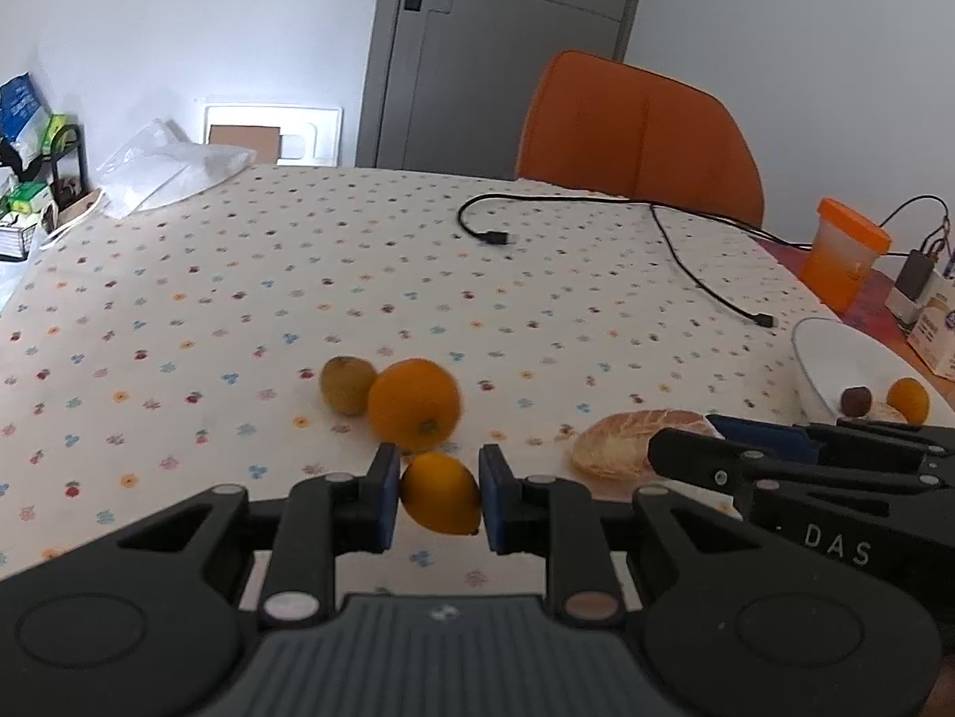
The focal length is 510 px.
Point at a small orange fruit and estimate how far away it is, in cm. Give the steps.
Location: (412, 398)
Opposite edges: (373, 384), (455, 425)
Apparent size = √((455 - 373)² + (425 - 384)²) = 92 px
Physical size ≈ 3.7 cm
Distance from the camera = focal length · physical size / apparent size = 510 · 3.7 / 92 = 20.5 cm
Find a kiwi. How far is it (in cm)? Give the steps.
Location: (347, 379)
Opposite edges: (336, 411), (354, 357)
Apparent size = √((354 - 336)² + (411 - 357)²) = 57 px
Physical size ≈ 2.5 cm
Distance from the camera = focal length · physical size / apparent size = 510 · 2.5 / 57 = 22.4 cm
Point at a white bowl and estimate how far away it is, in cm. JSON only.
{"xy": [836, 357], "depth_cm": 32.1}
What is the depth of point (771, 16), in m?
0.915
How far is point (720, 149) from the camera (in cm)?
76.3
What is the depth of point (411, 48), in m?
1.470
